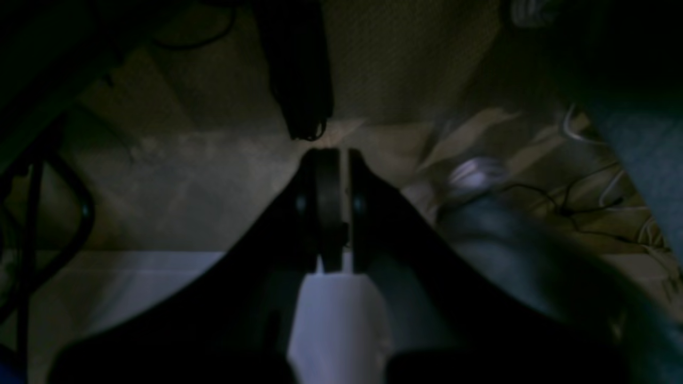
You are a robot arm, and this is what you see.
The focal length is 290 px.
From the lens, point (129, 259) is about 1151 mm away.
